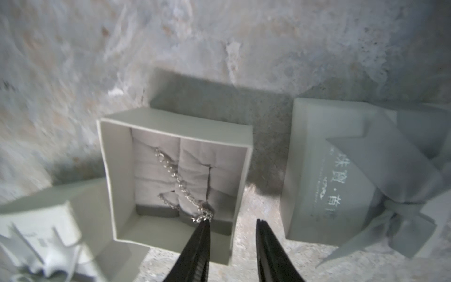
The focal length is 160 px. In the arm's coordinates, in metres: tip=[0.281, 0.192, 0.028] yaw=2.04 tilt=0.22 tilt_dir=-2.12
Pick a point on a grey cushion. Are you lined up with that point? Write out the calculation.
Grey cushion: pixel (151, 175)
Where the gripper would land: (233, 210)
Offset right in the image: about -0.058 m
Offset up in the image: about 0.021 m
Image right, in the arm's axes = (cos(yaw), sin(yaw)) = (cos(2.04), sin(2.04)) = (-0.452, 0.892)
Image up, in the arm's axes = (-sin(yaw), cos(yaw)) = (-0.892, -0.452)
Move = offset right * image right + offset up * image up = -0.058 * (-0.452, 0.892) + 0.021 * (-0.892, -0.452) = (0.007, -0.061) m
New position = tip + move = (0.281, 0.192) + (0.007, -0.061) = (0.288, 0.131) m
Length of the move = sqrt(0.007^2 + (-0.061)^2) = 0.061 m
Lined up (within 0.02 m)? 0.061 >= 0.02, so no
